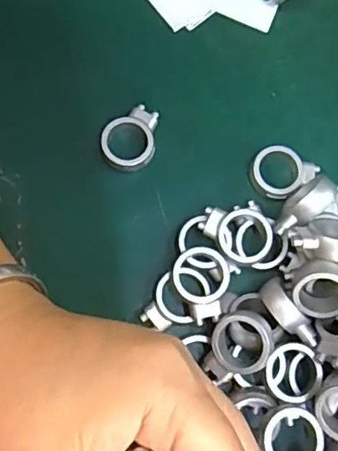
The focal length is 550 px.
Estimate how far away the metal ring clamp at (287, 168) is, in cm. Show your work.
Edges: (255, 189), (299, 155)
Physical size: about 2.8 cm
Size in the image = sqrt((299 - 255)^2 + (189 - 155)^2) = 56 px
Distance from the camera = focal length * physical size / size in the image = 550 * 2.8 / 56 = 27.5 cm
